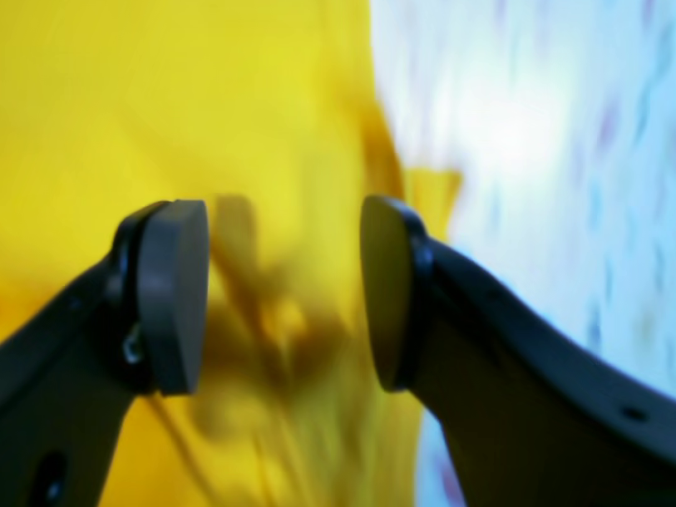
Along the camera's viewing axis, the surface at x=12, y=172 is 172 mm out.
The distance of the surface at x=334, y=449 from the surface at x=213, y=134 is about 142 mm.
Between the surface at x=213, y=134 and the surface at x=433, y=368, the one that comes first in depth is the surface at x=433, y=368.
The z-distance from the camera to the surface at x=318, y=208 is 192 mm.
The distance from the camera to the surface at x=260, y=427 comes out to 188 mm.
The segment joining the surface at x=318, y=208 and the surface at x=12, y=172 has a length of 128 mm.
